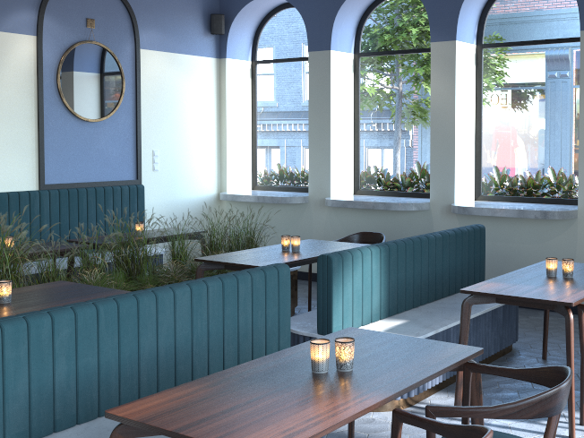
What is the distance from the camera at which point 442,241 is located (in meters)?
5.94

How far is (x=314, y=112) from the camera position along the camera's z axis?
9171 mm

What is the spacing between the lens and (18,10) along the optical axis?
25.7 feet

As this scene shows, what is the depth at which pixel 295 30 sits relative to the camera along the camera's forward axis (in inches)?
389

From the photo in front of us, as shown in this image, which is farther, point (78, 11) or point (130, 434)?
point (78, 11)

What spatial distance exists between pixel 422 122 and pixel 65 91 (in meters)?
3.83

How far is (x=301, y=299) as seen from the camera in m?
8.32

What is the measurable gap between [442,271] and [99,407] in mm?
3135

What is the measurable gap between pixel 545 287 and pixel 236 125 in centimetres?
608

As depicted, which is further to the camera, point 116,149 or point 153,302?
point 116,149

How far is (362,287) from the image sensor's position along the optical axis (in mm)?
5117

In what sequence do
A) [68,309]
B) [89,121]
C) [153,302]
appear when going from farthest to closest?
[89,121] > [153,302] > [68,309]

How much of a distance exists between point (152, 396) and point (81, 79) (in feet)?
20.4

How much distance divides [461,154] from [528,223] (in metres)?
1.06

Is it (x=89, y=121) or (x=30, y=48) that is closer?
(x=30, y=48)

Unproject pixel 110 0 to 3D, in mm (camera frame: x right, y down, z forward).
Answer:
(-1960, -2370, 8674)

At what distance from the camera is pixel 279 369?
10.3 feet

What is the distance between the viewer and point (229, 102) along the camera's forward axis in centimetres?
1007

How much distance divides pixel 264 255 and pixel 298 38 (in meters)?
4.44

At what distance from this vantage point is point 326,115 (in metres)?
9.07

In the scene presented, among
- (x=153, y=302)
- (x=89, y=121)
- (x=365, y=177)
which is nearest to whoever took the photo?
(x=153, y=302)

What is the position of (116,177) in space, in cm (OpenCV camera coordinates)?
(-192, -46, 891)

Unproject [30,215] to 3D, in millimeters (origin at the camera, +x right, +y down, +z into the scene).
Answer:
(-2558, -42, 8024)
